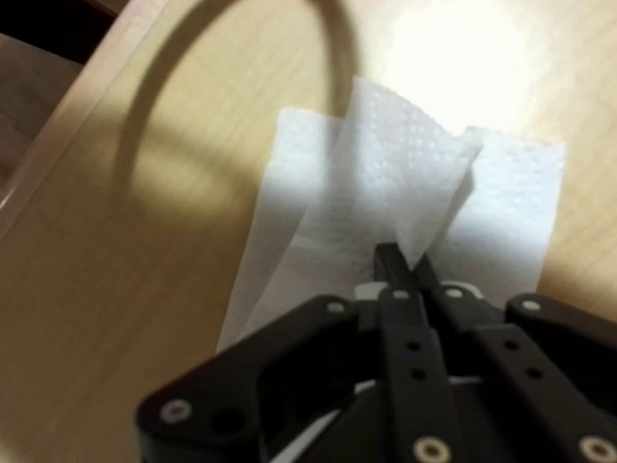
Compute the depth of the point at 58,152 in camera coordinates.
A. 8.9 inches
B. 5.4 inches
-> A.
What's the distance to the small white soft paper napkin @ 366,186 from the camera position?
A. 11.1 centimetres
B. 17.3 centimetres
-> B.
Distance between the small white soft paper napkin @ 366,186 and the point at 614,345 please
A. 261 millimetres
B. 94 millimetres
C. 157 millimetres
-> B.
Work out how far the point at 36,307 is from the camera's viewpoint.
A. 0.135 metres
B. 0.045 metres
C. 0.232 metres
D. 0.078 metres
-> C.
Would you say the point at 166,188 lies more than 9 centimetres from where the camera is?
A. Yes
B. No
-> A.
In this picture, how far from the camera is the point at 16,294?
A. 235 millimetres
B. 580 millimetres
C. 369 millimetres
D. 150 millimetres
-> A.
